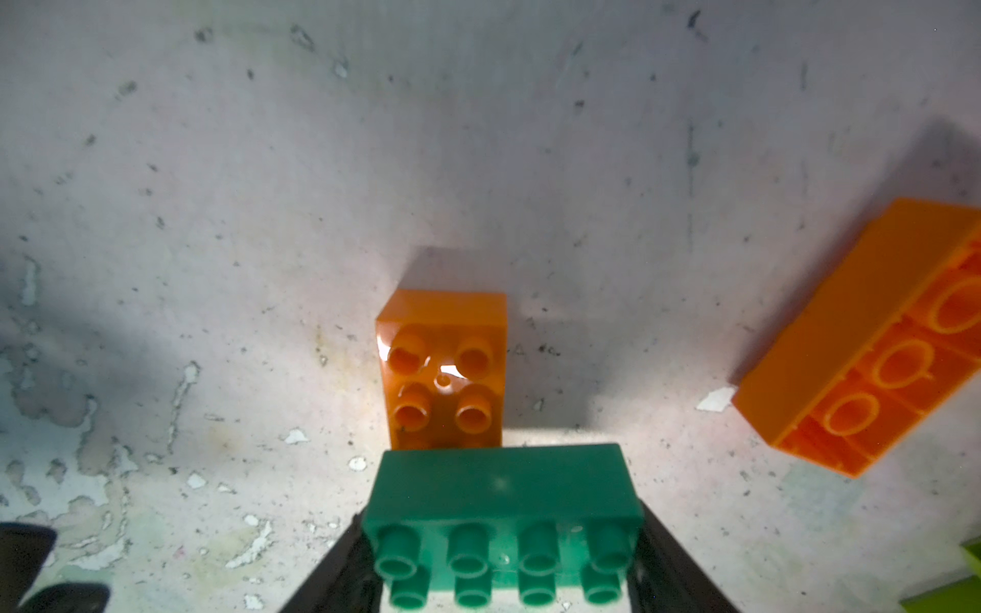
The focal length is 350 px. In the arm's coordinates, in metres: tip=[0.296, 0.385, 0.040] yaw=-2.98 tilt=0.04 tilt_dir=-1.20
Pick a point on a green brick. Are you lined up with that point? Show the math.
Green brick: at (505, 488)
Where the gripper would land: (497, 513)
Offset right in the picture ≈ 0.001 m
Offset up in the picture ≈ 0.019 m
Picture right, in the arm's axes = (cos(yaw), sin(yaw)) = (cos(-2.98), sin(-2.98)) = (-0.987, -0.161)
Picture up, in the arm's axes = (-sin(yaw), cos(yaw)) = (0.161, -0.987)
Move = offset right × picture right + offset up × picture up = 0.001 × (-0.987, -0.161) + 0.019 × (0.161, -0.987) = (0.002, -0.019) m
New position = tip + move = (0.296, 0.385) + (0.002, -0.019) = (0.298, 0.366) m
Distance to move = √(0.002² + (-0.019)²) = 0.019 m
Lined up (within 0.02 m)? 0.019 < 0.02, so yes
